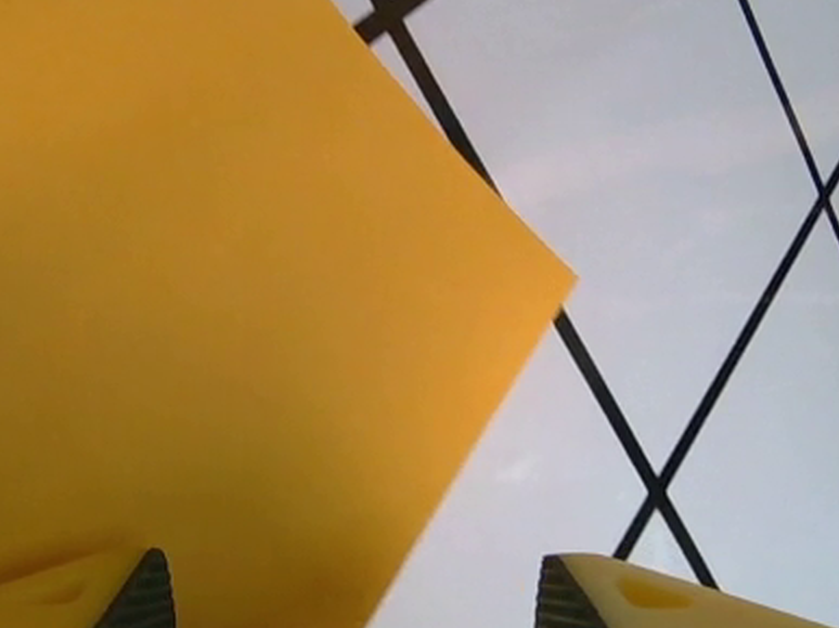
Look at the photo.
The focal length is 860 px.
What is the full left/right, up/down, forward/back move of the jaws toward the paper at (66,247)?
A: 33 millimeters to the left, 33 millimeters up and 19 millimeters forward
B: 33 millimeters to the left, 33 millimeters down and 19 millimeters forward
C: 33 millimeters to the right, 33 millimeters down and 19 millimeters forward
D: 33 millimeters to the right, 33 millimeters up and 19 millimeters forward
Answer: A: 33 millimeters to the left, 33 millimeters up and 19 millimeters forward
